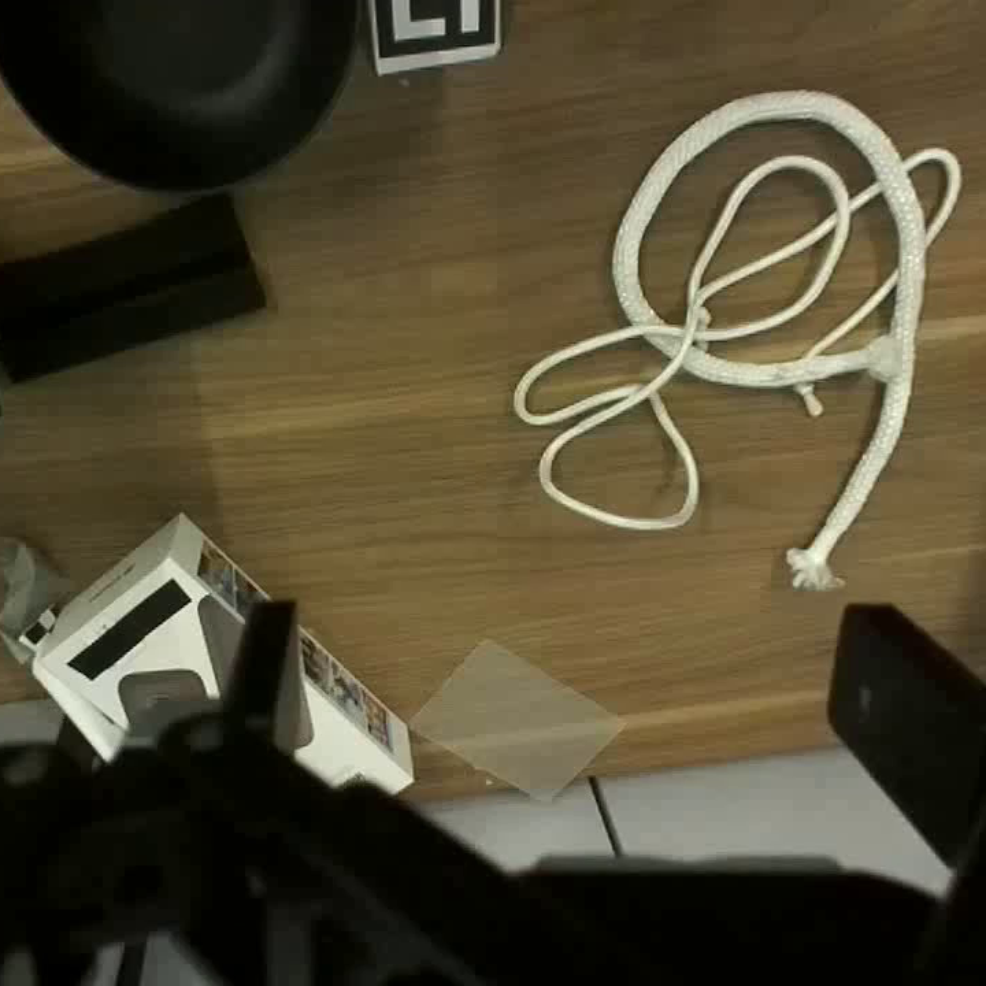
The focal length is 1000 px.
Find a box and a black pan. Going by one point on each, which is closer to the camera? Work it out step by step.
Box: pixel (136, 655), depth ≈ 62.2 cm
Black pan: pixel (178, 91), depth ≈ 52.4 cm
Depths: 52.4 < 62.2
Closer: black pan
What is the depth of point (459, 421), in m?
0.624
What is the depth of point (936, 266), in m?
0.593
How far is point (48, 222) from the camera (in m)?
0.561
